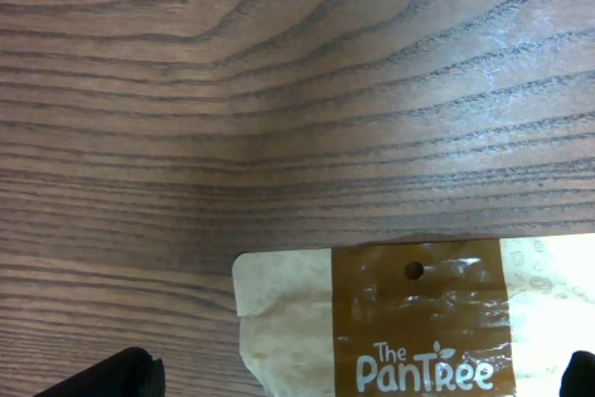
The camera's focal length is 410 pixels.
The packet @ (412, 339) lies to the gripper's right.
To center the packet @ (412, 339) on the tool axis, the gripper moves 3 cm to the right and 4 cm down.
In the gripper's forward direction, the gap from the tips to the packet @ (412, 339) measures 5 cm.
